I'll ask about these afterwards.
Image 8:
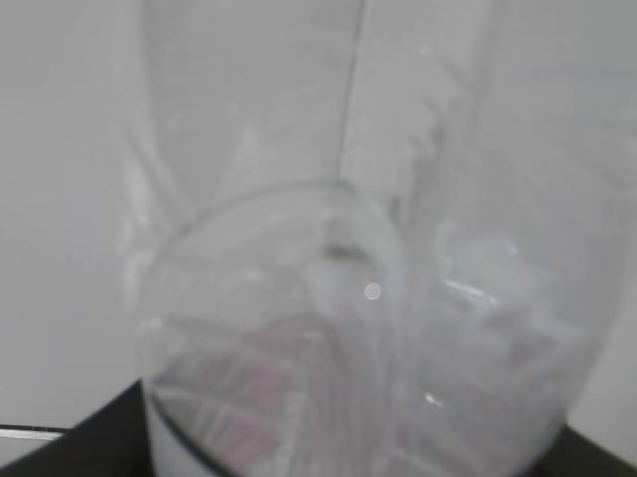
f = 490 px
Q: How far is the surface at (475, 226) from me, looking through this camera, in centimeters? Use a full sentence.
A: Looking through the camera, the surface at (475, 226) is about 25.2 cm away.
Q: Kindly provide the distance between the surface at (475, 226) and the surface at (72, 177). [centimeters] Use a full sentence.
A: The distance separating the surface at (475, 226) and the surface at (72, 177) is roughly 20.5 cm.
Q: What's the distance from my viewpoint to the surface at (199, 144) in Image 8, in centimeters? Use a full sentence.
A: The picture puts the surface at (199, 144) in Image 8 at a depth of 23.9 cm.
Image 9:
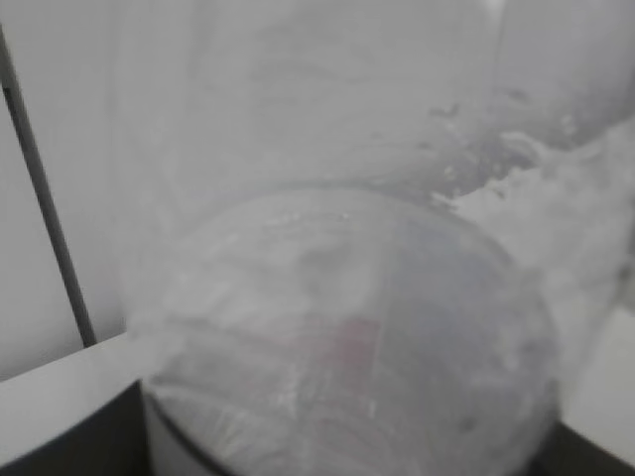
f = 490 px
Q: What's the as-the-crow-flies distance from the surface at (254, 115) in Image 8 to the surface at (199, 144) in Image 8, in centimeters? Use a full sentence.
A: The distance from the surface at (254, 115) in Image 8 to the surface at (199, 144) in Image 8 is 3.0 cm.
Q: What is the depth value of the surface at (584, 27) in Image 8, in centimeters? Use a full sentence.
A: Looking through the camera, the surface at (584, 27) in Image 8 is about 26.3 cm away.
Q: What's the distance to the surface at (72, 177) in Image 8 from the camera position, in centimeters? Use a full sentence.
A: The picture puts the surface at (72, 177) in Image 8 at a depth of 24.7 cm.
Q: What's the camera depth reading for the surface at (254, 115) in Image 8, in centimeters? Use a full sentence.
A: The surface at (254, 115) in Image 8 appears at a camera distance of 24.1 cm.
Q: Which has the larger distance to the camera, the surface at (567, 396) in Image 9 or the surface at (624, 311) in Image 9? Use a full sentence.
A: When the surface at (567, 396) in Image 9 and the surface at (624, 311) in Image 9 are compared by camera distance, the farther is the surface at (624, 311) in Image 9.
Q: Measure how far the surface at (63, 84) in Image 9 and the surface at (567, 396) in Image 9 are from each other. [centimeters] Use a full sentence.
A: A string stretched from the surface at (63, 84) in Image 9 to the surface at (567, 396) in Image 9 would measure 29.1 cm.
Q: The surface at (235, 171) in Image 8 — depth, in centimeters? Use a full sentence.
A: The surface at (235, 171) in Image 8 has a depth from the camera of 24.4 cm.
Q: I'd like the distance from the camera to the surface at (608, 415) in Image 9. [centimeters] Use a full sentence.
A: Judging by eye, the surface at (608, 415) in Image 9 is 23.0 cm from the camera.
